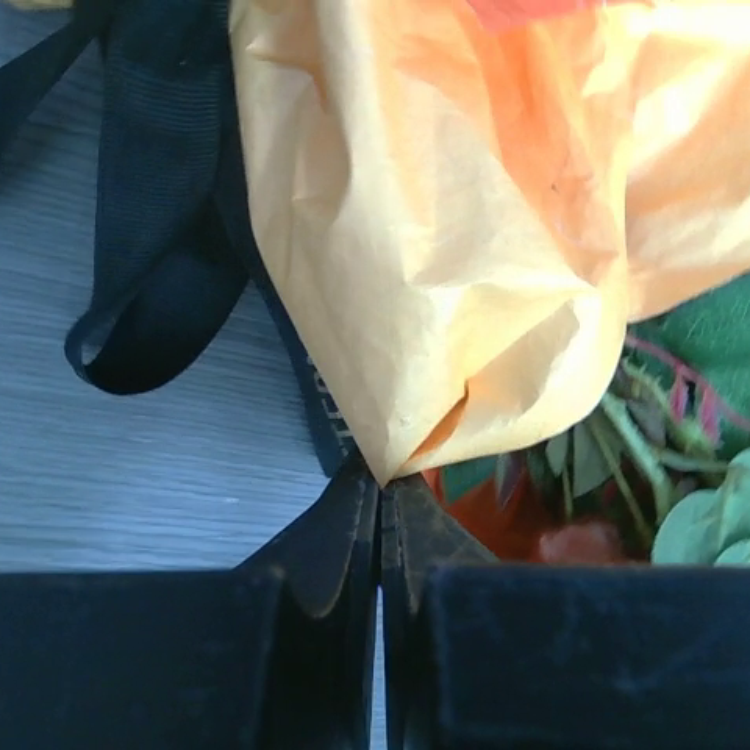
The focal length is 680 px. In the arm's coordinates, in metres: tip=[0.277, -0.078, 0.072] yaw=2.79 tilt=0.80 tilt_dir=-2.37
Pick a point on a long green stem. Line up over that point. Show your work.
Long green stem: at (639, 452)
Spot straight below the gripper: (296, 407)
Offset right in the image: about 0.083 m
Offset up in the image: about -0.009 m
Image right, in the arm's axes = (cos(yaw), sin(yaw)) = (cos(2.79), sin(2.79)) = (-0.939, 0.344)
Image up, in the arm's axes = (-sin(yaw), cos(yaw)) = (-0.344, -0.939)
Move = offset right * image right + offset up * image up = 0.083 * (-0.939, 0.344) + (-0.009) * (-0.344, -0.939) = (-0.075, 0.037) m
New position = tip + move = (0.277, -0.078) + (-0.075, 0.037) = (0.202, -0.041) m
Distance to move = sqrt((-0.075)^2 + 0.037^2) = 0.084 m
Lined up to begin with (within 0.02 m)? 0.084 >= 0.02, so no
